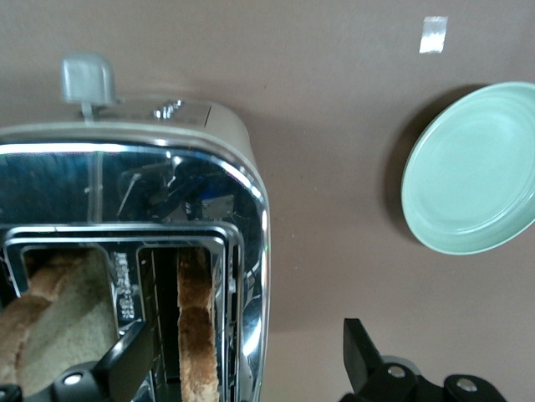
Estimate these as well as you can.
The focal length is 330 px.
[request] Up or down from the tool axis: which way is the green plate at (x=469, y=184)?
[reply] up
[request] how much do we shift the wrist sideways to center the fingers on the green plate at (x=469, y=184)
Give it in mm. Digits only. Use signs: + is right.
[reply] +243
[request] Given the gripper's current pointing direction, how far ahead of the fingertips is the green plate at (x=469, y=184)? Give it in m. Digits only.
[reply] 0.220
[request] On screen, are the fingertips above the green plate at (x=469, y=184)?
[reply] no
